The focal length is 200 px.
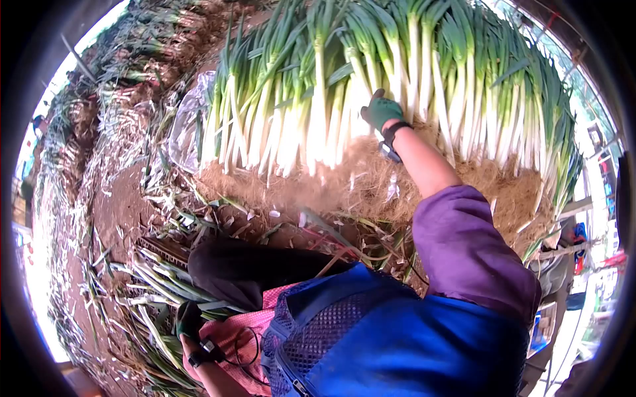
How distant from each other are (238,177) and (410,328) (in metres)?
0.756

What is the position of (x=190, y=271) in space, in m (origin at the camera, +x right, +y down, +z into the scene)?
(-0.325, 0.167, 0.408)

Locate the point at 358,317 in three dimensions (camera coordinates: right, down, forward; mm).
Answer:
(47, 147, 230)

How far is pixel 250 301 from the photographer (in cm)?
41.1

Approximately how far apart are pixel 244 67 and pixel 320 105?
0.420m

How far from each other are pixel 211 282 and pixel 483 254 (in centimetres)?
49.8

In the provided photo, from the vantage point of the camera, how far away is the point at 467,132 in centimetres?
48.4

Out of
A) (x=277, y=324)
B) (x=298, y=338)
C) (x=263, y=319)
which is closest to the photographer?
(x=298, y=338)

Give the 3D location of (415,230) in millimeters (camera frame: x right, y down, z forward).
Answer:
(133, 38, 267)

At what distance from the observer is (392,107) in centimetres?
44.1

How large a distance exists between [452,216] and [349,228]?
2.368 feet

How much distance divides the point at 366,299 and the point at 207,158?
853mm

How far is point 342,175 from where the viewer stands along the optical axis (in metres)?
0.632

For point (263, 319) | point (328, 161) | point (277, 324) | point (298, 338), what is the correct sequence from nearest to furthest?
point (298, 338)
point (277, 324)
point (263, 319)
point (328, 161)

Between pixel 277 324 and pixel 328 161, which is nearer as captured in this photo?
pixel 277 324

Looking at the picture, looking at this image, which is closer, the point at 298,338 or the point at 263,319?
the point at 298,338

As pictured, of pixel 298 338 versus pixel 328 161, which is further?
pixel 328 161

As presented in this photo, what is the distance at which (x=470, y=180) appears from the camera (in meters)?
0.566

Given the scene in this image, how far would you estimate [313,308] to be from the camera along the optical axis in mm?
277

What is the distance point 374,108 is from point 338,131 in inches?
7.69

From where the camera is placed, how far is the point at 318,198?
83.2cm

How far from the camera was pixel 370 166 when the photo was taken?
54.6 centimetres

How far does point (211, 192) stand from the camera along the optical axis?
870 mm
